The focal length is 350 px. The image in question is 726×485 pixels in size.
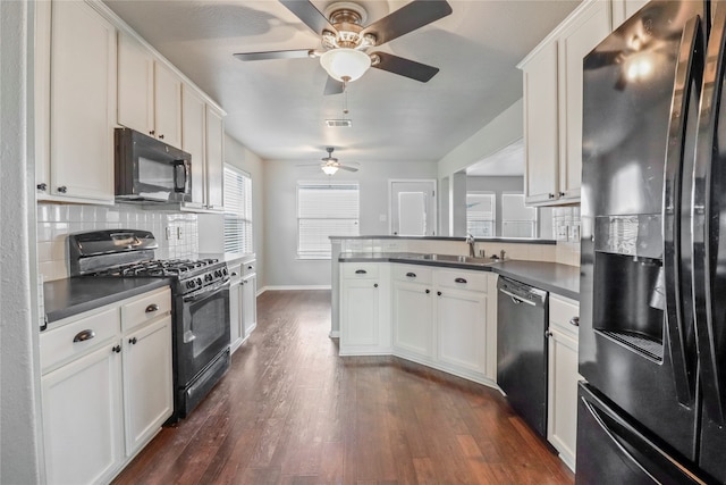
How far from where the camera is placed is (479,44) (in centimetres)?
237

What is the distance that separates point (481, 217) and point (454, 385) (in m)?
6.25

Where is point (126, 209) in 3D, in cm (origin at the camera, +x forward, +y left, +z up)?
(260, 174, 24)

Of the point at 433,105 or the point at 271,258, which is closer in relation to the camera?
the point at 433,105

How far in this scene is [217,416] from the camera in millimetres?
2199

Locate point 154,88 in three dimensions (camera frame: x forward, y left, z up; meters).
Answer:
(2.46, 1.45, 1.07)

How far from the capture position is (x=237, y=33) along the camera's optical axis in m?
2.22

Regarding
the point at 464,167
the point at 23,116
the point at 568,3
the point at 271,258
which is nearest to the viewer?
the point at 23,116

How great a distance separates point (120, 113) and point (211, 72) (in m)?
0.89

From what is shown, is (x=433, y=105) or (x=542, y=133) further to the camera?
(x=433, y=105)

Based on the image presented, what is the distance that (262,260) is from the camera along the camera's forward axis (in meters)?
6.38

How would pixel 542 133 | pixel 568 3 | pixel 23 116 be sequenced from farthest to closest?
pixel 542 133
pixel 568 3
pixel 23 116

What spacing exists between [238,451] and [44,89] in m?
1.99

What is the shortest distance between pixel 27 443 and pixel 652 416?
1.32 m

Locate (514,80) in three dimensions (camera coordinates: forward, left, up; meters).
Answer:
(2.92, -1.25, 1.34)

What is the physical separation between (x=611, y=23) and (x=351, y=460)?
8.24ft

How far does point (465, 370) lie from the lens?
2.69 metres

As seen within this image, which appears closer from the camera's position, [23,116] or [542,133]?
[23,116]

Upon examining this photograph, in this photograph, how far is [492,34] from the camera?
2.24 meters

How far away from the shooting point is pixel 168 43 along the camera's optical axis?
236 centimetres

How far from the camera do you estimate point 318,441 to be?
1.93 meters

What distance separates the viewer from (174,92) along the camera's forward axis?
271 cm

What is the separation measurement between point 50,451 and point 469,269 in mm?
2399
